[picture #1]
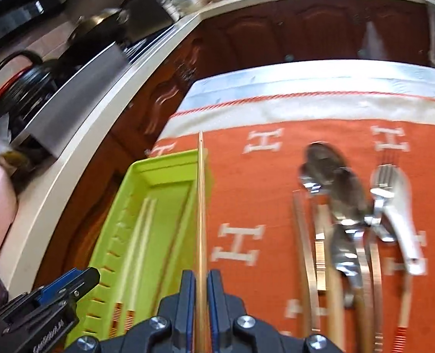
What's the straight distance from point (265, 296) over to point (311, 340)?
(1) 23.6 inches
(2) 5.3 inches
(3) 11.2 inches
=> 2
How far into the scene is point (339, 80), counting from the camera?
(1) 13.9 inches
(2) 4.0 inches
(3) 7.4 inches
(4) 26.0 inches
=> 1
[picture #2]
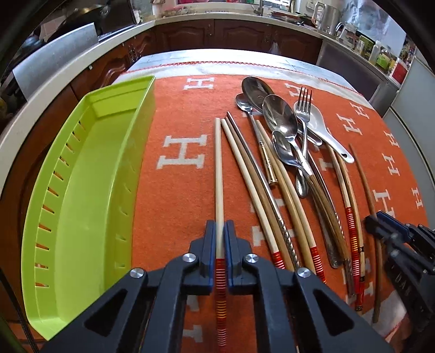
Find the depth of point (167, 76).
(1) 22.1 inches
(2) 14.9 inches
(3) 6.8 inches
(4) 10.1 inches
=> 4
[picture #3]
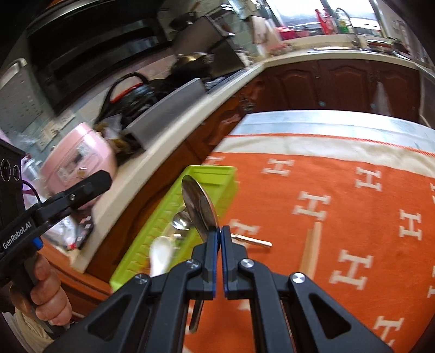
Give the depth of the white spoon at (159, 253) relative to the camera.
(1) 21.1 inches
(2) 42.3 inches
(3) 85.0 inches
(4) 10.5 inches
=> 4
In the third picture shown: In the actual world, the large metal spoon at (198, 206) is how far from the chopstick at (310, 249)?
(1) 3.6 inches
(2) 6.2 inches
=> 2
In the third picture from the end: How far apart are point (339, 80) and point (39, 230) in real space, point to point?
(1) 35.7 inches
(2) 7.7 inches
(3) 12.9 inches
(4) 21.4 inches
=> 4
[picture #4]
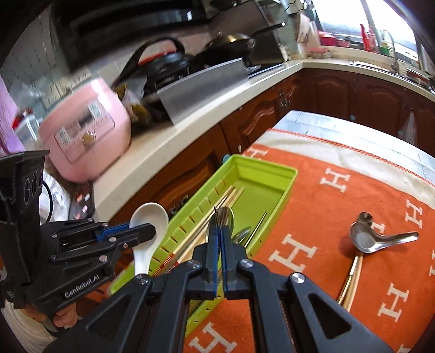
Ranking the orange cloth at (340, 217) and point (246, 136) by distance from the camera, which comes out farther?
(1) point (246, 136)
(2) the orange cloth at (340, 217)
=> 1
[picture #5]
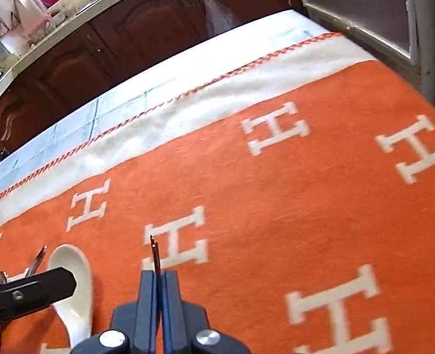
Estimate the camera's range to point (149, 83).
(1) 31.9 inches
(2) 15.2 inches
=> 2
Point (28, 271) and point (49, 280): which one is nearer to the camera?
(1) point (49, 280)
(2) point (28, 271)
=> 1
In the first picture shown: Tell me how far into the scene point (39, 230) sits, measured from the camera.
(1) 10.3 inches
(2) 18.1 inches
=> 1
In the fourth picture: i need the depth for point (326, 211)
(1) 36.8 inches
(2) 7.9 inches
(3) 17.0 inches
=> 2
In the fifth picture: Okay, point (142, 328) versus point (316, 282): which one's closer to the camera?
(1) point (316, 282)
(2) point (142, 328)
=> 2
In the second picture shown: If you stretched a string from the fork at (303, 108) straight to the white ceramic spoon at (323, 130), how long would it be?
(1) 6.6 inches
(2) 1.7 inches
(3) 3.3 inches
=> 2
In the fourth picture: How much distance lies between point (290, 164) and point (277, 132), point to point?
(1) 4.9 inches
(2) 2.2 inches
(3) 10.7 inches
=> 1
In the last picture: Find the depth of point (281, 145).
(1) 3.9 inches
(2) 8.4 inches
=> 2
